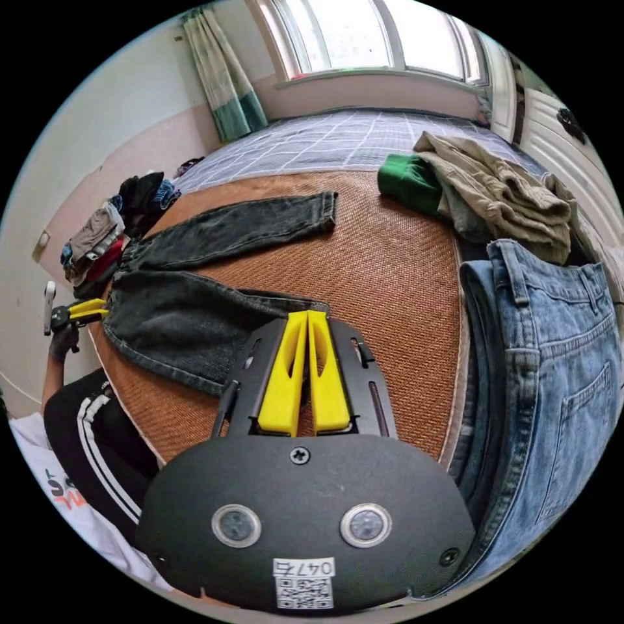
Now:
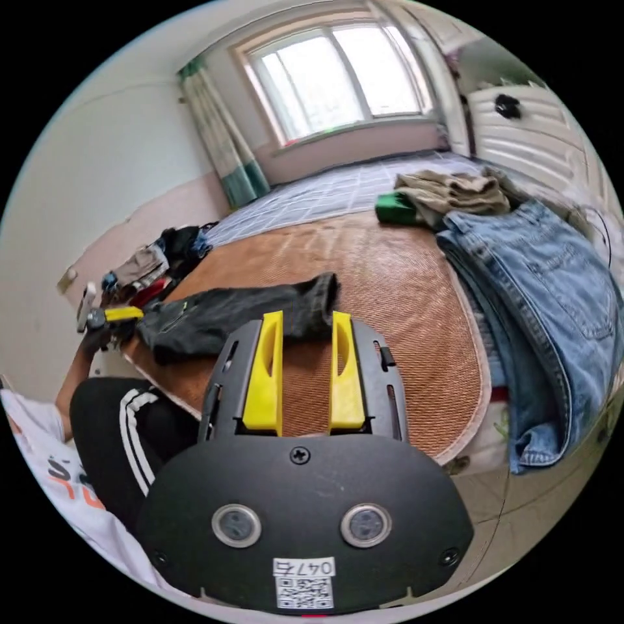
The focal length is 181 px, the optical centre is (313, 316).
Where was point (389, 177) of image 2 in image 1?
[410, 133]
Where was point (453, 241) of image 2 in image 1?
[488, 290]
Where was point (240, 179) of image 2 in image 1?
[233, 111]
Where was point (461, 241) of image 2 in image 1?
[507, 316]
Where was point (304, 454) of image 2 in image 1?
on the gripper
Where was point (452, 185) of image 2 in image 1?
[508, 181]
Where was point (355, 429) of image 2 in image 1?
on the gripper
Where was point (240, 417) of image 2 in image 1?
on the gripper
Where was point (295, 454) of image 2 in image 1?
on the gripper
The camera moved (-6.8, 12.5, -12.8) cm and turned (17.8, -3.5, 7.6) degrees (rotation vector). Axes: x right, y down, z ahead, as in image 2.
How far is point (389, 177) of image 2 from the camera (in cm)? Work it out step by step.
Same point in image 1: (410, 133)
Lens distortion: too large to triangulate
Estimated depth ≈ 82.6 cm
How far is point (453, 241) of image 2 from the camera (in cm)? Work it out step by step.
Same point in image 1: (488, 290)
Lens distortion: too large to triangulate
Estimated depth ≈ 24.9 cm
